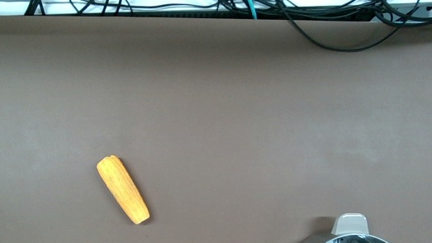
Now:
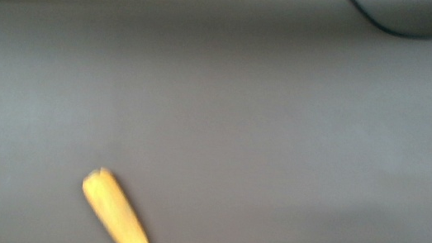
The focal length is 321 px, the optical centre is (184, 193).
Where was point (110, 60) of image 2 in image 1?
[117, 73]
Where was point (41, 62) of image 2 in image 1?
[65, 76]
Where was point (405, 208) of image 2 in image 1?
[351, 180]
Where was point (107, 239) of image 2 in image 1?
[115, 211]
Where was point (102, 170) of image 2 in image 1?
[112, 155]
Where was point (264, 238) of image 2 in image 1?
[241, 207]
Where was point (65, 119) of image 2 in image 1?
[83, 118]
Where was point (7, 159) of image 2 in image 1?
[37, 149]
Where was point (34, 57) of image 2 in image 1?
[59, 72]
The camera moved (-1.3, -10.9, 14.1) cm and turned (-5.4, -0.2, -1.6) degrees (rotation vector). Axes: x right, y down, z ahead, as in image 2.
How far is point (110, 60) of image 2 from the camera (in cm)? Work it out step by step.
Same point in image 1: (117, 73)
Lens distortion: small
Without the rotation = (117, 73) rotated by (5.4, 0.2, 1.6) degrees = (119, 35)
Parallax in y = 35 - 60 = -25 px
Pixels from centre = 35 - 193 = -158 px
Depth = (focal length · move down - pixels from centre · move ahead) / parallax = (321 · (-10.9) - (-158) · 14.1) / (-25) = (-3498.9 - (-2227.8)) / (-25) = -1271.1 / (-25) = 50.8 cm
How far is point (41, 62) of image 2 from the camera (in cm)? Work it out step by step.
Same point in image 1: (65, 76)
Lens distortion: small
Without the rotation = (65, 76) rotated by (5.4, 0.2, 1.6) degrees = (65, 37)
Parallax in y = 37 - 62 = -25 px
Pixels from centre = 37 - 193 = -156 px
Depth = (focal length · move down - pixels from centre · move ahead) / parallax = (321 · (-10.9) - (-156) · 14.1) / (-25) = (-3498.9 - (-2199.6)) / (-25) = -1299.3 / (-25) = 52.0 cm
